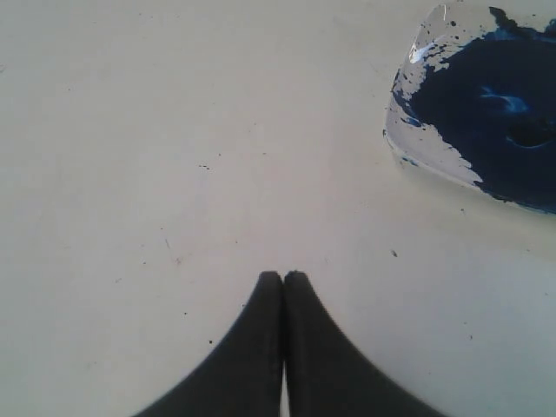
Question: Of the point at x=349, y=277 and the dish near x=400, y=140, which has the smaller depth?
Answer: The point at x=349, y=277.

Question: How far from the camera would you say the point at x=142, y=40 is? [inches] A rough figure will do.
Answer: Roughly 14 inches.

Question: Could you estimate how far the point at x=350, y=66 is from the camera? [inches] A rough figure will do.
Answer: Roughly 13 inches.

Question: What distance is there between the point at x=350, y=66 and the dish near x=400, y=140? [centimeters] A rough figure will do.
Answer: Roughly 10 centimeters.

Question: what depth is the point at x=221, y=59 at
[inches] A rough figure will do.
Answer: Roughly 13 inches.

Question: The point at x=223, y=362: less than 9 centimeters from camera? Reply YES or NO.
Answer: YES.

